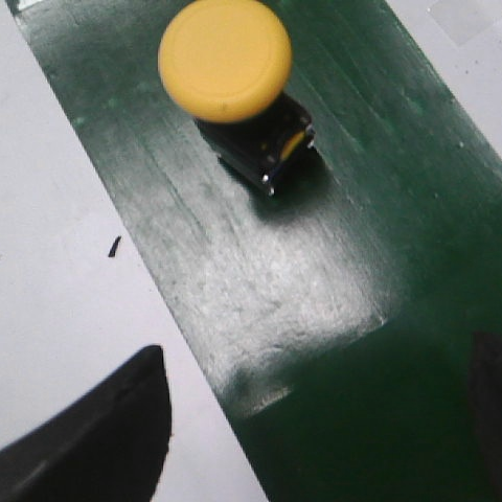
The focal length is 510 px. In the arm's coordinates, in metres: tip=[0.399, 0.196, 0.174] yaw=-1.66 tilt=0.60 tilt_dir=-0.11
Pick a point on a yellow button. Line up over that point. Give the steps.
Yellow button: pixel (225, 51)
Spot straight below the gripper: (323, 374)
Gap right in the picture ~ -0.026 m
Gap up in the picture ~ 0.090 m
Picture right, in the arm's axes = (cos(yaw), sin(yaw)) = (cos(-1.66), sin(-1.66)) = (-0.089, -0.996)
Picture up, in the arm's axes = (-sin(yaw), cos(yaw)) = (0.996, -0.089)
Move = gap right * picture right + gap up * picture up = -0.026 * (-0.089, -0.996) + 0.090 * (0.996, -0.089) = (0.092, 0.018) m
Goal = tip + move = (0.399, 0.196) + (0.092, 0.018) = (0.491, 0.214) m
Distance to move = sqrt(0.092**2 + 0.018**2) = 0.094 m
Lined up already (within 0.02 m)? 0.094 >= 0.02, so no
